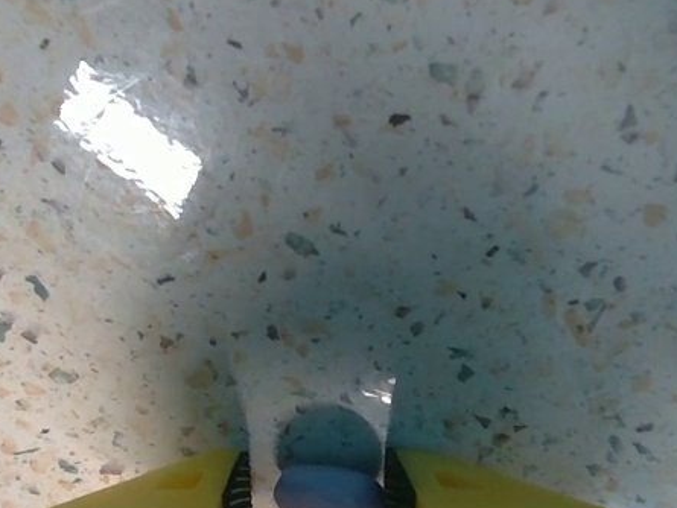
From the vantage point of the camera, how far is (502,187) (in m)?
0.07

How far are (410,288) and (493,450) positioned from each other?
30 mm

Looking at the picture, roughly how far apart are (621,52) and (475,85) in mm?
16

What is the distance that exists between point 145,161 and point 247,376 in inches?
1.33

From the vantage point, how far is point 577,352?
0.08 metres

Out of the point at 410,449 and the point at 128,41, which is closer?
the point at 128,41

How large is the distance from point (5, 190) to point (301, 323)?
0.142 ft

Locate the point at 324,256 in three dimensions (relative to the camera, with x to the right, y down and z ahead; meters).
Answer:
(-0.002, 0.000, 0.077)

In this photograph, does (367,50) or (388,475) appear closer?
(367,50)

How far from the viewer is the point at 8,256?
0.08m

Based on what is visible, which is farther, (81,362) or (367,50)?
(81,362)

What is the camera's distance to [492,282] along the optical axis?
0.255 ft

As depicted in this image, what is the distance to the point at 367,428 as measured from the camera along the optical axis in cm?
8.9

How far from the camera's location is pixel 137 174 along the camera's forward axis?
0.07 m

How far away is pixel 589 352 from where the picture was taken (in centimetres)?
8.1

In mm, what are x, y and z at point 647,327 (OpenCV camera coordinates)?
(40, 10, 79)

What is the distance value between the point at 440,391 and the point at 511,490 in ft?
0.05

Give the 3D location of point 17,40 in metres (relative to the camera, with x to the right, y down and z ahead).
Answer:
(-0.038, -0.025, 0.068)

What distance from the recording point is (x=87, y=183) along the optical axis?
75 millimetres

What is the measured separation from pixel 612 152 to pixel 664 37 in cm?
1.3

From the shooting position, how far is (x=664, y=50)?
6.5 cm
